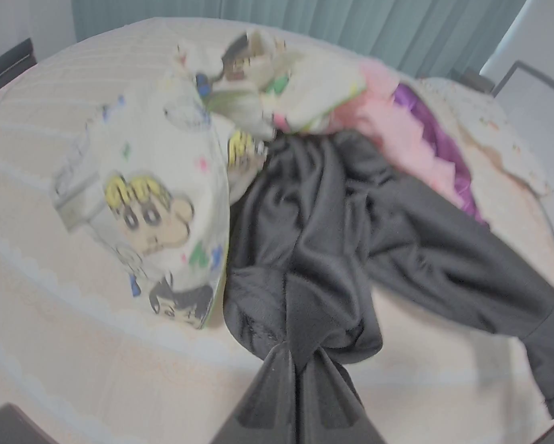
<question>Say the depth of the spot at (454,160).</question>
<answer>It's 21.1 centimetres away.</answer>
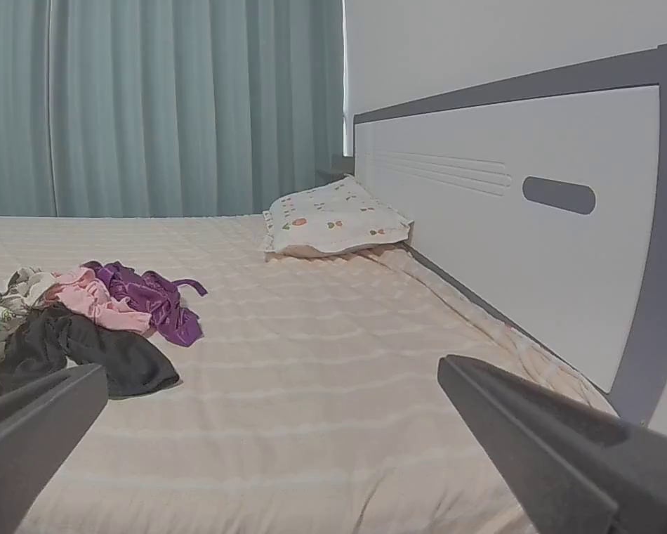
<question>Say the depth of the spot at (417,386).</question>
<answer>It's 54.0 centimetres away.</answer>
